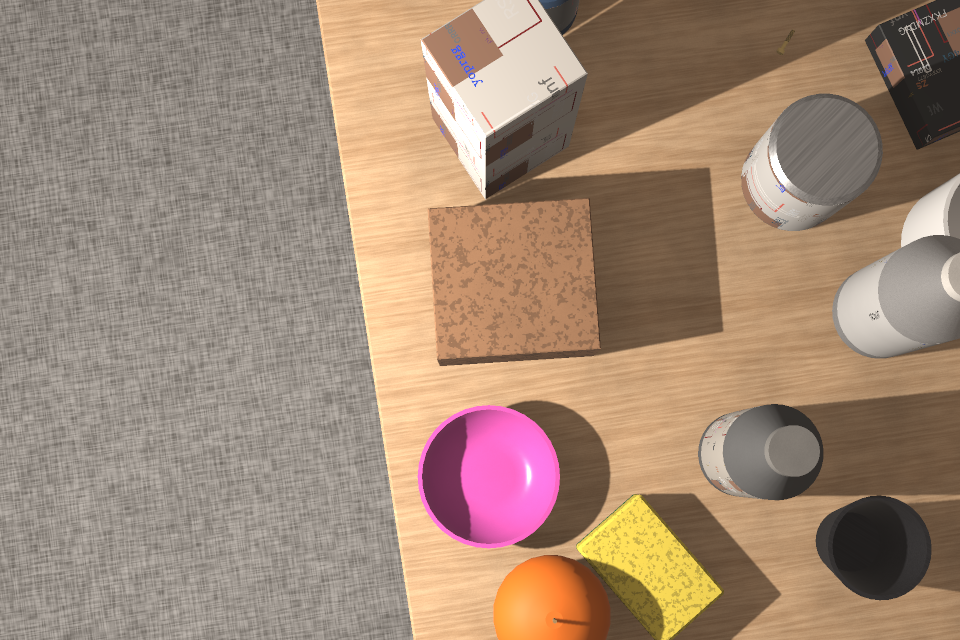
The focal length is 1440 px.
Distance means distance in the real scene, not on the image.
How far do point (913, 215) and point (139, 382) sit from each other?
1.20 metres

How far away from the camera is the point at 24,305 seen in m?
1.94

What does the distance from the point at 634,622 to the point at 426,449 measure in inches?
7.51

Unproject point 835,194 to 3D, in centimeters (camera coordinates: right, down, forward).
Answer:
(22.9, -8.1, 92.8)

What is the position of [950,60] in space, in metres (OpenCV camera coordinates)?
(0.330, -0.182, 1.010)

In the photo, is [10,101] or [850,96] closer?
[850,96]

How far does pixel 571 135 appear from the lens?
1.01m

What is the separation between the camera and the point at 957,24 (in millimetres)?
1012

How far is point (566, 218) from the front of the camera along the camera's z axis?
97.2 cm

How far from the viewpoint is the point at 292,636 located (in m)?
1.89

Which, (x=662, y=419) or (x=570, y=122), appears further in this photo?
(x=662, y=419)

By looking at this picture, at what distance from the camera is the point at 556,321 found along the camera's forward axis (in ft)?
3.17

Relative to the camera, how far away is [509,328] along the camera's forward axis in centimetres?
96.5

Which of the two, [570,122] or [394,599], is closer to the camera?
[570,122]

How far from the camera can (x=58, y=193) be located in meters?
1.96

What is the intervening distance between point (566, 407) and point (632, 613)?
0.15 m

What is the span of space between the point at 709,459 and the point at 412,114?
327mm

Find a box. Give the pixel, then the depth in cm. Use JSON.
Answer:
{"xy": [503, 89], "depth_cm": 84.8}
